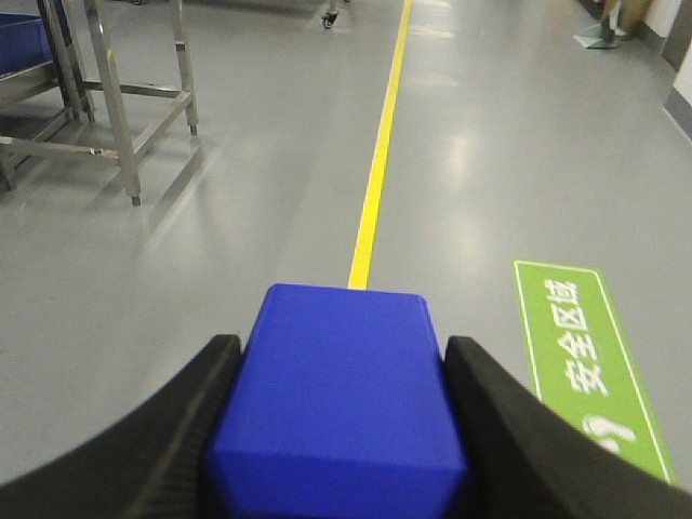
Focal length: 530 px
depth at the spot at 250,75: 291 centimetres.
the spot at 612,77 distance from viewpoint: 322 centimetres.
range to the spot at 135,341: 141 centimetres.
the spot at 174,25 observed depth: 206 centimetres.
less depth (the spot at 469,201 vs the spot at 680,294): The spot at 680,294.
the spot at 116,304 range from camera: 152 centimetres.
